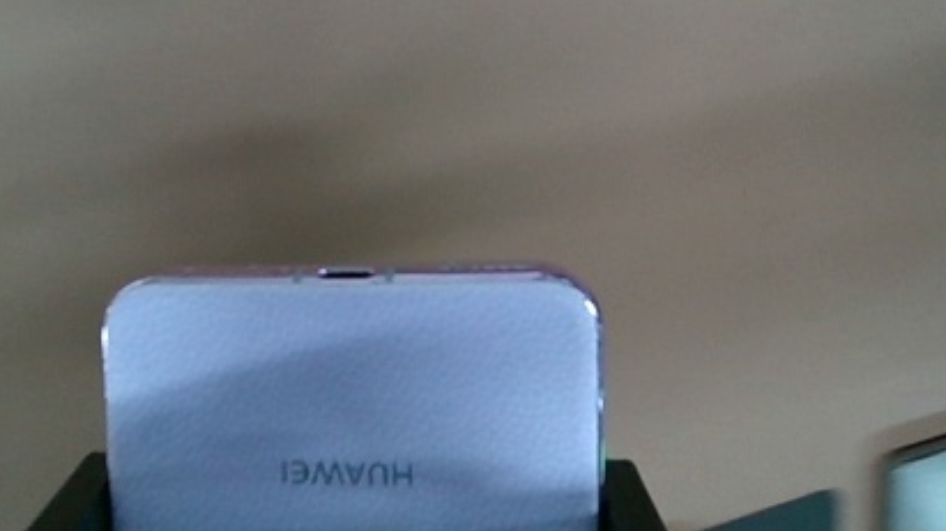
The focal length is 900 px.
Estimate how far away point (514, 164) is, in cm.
37.7
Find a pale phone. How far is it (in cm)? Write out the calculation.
Pixel: (355, 451)
Edges: (111, 479), (599, 479)
Span in pixels = 599 - 111 = 488 px
Real span ≈ 7.3 cm
Distance = focal length * real span / span in pixels = 900 * 7.3 / 488 = 13.5 cm
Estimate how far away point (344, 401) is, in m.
0.132
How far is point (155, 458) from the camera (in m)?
0.133
